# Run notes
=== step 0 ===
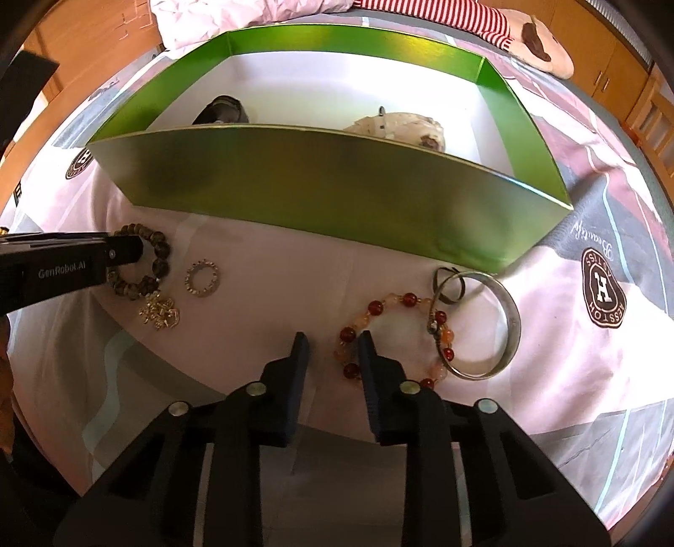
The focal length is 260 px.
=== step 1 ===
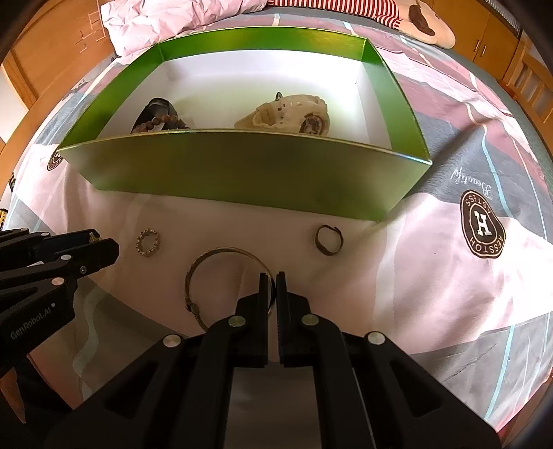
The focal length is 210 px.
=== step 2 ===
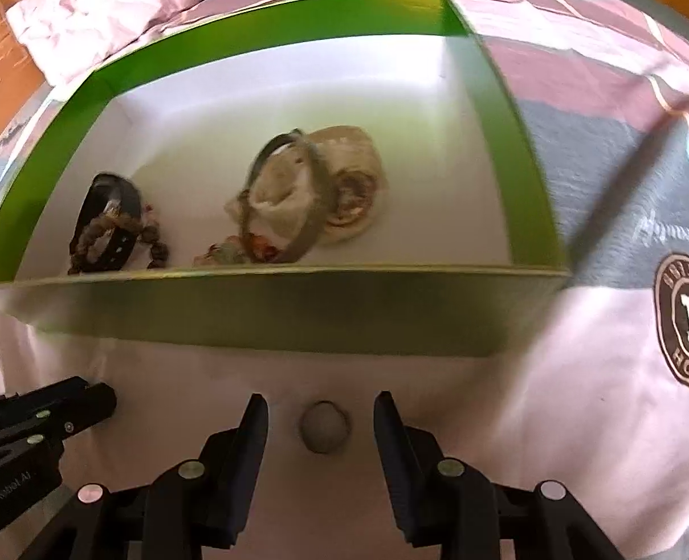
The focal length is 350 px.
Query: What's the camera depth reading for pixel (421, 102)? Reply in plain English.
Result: Looks like 0.211 m.
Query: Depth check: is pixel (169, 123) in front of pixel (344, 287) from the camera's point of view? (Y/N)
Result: N
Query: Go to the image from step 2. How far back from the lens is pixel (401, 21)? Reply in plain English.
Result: It's 0.185 m away.
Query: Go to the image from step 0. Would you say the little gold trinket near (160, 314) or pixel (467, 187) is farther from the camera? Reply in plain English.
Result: The little gold trinket near (160, 314) is further.
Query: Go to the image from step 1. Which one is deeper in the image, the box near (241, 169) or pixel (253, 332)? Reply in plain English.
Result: The box near (241, 169) sits farther back.
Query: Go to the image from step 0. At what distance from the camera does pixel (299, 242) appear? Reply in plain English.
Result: Roughly 0.148 m from the viewpoint.
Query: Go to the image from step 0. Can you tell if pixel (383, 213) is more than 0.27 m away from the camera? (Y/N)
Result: N
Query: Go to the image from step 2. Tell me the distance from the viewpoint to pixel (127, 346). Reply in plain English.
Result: Estimated at 0.160 m.
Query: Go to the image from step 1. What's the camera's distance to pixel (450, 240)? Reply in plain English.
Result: It's roughly 0.140 m from the lens.
